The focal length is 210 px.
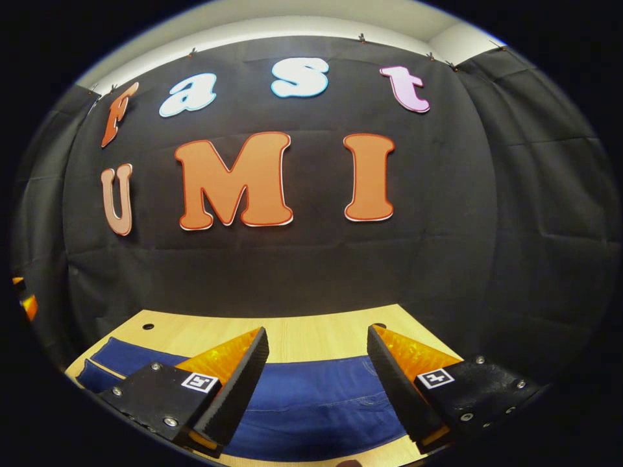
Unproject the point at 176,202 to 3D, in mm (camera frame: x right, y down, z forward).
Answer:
(-423, -115, 543)

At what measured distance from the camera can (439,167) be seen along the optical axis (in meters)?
0.626

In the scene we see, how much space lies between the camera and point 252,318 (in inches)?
26.24

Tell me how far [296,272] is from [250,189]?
12.45 inches

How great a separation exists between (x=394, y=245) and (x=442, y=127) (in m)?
0.590

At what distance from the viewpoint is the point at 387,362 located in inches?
3.51

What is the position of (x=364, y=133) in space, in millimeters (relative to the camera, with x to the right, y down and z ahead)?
(167, -359, 574)

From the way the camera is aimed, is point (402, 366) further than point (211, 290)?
No

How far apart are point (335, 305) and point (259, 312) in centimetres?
26.6

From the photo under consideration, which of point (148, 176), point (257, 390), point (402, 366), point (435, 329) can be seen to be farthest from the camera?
point (435, 329)

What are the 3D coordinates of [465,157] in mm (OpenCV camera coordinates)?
(584, -331, 577)

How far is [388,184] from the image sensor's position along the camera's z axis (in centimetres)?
61.1

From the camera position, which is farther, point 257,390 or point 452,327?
point 452,327

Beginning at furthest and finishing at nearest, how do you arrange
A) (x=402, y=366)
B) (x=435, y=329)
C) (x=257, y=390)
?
(x=435, y=329) > (x=257, y=390) > (x=402, y=366)

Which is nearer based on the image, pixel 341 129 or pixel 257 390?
pixel 257 390

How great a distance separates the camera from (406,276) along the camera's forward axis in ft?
2.255

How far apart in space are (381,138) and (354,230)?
355 millimetres

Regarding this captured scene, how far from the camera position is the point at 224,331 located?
57.1cm

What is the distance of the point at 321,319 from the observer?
665 millimetres

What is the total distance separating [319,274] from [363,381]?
39.1 centimetres

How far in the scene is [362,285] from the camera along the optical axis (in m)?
0.673

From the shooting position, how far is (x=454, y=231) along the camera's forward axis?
0.633 meters

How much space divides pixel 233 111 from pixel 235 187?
301 mm
